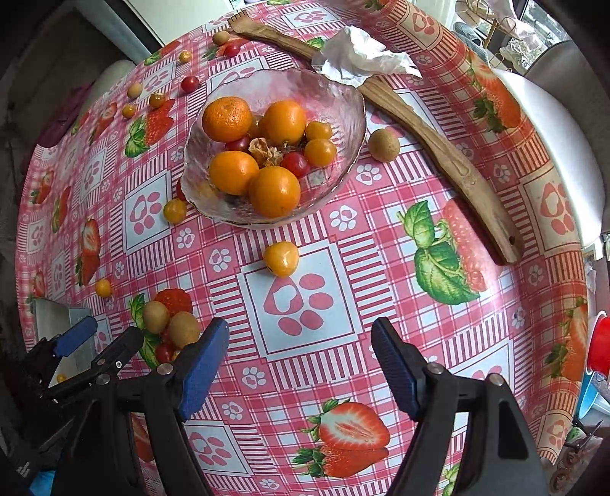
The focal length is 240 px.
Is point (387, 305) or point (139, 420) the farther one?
point (139, 420)

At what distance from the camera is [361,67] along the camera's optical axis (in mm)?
158

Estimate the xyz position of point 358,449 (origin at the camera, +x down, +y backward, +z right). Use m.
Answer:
(0.154, -0.141, 0.049)

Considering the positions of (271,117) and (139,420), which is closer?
(271,117)

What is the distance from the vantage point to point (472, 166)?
5.61 inches

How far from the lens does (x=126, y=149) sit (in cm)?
22.1

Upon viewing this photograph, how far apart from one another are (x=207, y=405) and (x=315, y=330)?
0.395 ft

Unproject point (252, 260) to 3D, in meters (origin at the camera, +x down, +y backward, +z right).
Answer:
(0.000, -0.173, -0.035)

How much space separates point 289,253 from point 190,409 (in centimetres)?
10.9

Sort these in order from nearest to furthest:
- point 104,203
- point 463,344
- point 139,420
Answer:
point 463,344, point 139,420, point 104,203

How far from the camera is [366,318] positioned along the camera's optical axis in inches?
6.07

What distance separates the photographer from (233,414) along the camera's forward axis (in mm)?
162

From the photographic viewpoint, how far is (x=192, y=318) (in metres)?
0.16

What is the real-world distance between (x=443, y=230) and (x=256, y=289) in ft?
0.48

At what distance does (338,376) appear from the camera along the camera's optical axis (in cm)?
15.2

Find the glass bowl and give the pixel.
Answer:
[345,126]

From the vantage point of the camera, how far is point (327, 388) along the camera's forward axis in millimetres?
153

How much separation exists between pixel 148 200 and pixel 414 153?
0.830 ft
